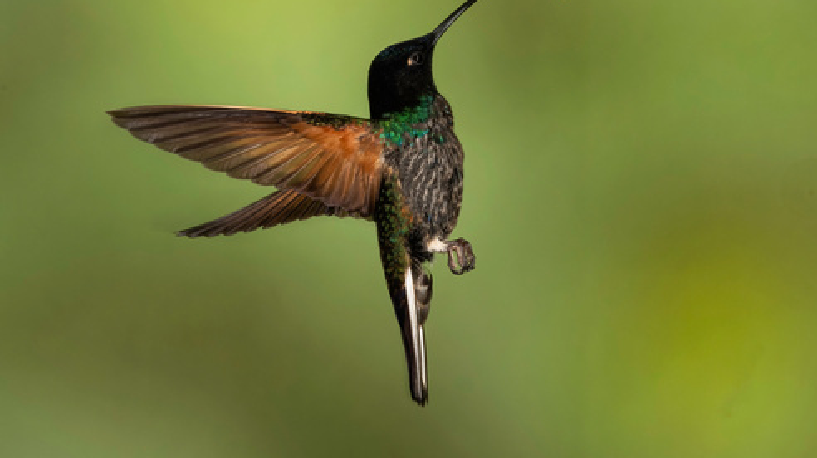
[request] So how far away from us is the hummingbird near (344, 171) in this picture? Roughly is fine. Tell me briefly.
[reply] 43 cm.
